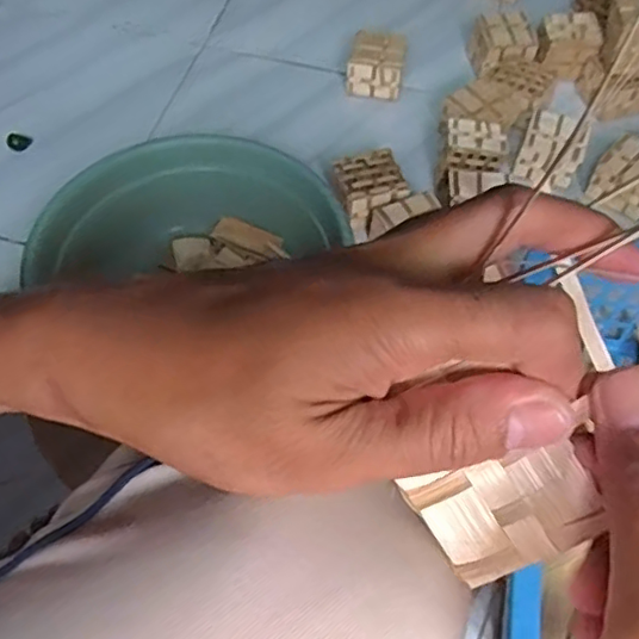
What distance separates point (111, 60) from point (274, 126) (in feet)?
0.802

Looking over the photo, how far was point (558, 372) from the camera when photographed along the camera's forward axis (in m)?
0.170

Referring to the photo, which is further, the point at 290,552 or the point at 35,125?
the point at 35,125

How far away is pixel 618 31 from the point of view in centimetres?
79.9

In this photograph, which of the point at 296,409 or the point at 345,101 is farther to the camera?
the point at 345,101

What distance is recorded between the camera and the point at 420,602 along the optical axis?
0.610 ft

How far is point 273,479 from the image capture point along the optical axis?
0.178 meters

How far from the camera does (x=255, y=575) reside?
0.582 ft

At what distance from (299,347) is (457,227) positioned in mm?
59

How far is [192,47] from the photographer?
36.37 inches

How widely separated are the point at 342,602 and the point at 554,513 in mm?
64

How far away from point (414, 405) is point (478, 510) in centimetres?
4.2

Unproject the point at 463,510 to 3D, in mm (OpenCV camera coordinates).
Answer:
(41, 55, 193)

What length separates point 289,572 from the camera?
176mm

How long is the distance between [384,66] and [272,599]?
2.579ft

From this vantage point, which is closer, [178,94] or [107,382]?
[107,382]

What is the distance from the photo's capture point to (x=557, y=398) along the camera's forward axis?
0.560ft

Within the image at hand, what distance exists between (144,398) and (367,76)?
76.5cm

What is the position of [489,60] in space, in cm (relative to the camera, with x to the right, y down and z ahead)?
(22.0, -33.6, 87.2)

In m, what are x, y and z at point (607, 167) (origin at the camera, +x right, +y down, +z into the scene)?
(0.328, -0.173, 0.767)

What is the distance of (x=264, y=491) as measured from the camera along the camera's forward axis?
0.181 meters
